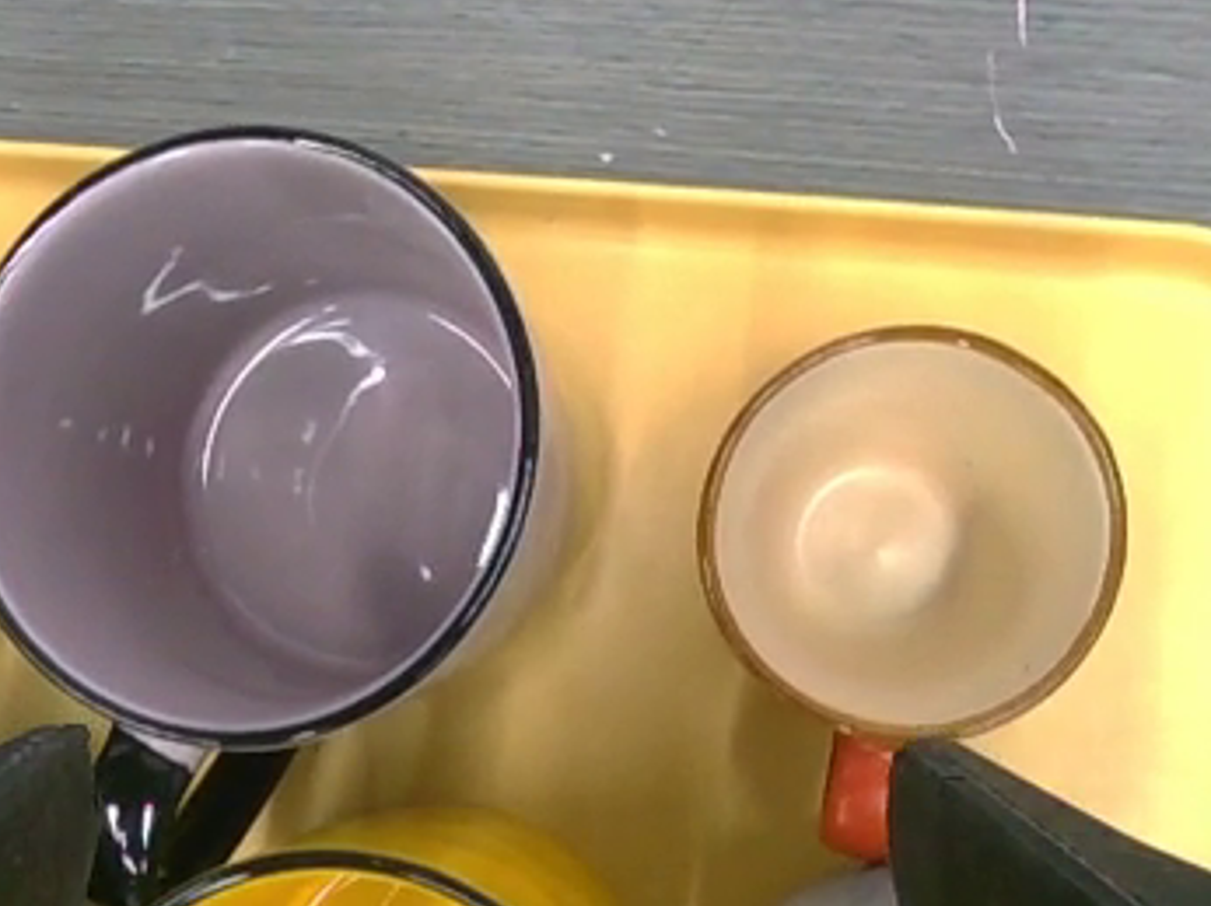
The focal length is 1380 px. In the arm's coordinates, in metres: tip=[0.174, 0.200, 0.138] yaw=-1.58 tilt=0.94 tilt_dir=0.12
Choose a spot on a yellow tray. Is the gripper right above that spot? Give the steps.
Yellow tray: at (614, 725)
Where the gripper would land: (602, 721)
Gap right in the picture ≈ 0.003 m
Gap up in the picture ≈ -0.001 m
Picture right, in the arm's axes = (cos(yaw), sin(yaw)) = (cos(-1.58), sin(-1.58)) = (-0.009, -1.000)
Picture up, in the arm's axes = (-sin(yaw), cos(yaw)) = (1.000, -0.009)
Move = gap right * picture right + gap up * picture up = 0.003 * (-0.009, -1.000) + (-0.001) * (1.000, -0.009) = (-0.001, -0.003) m
Goal = tip + move = (0.174, 0.200) + (-0.001, -0.003) = (0.173, 0.197) m
Length of the move = sqrt((-0.001)^2 + (-0.003)^2) = 0.003 m
Lined up (within 0.02 m)? 0.003 < 0.02, so yes
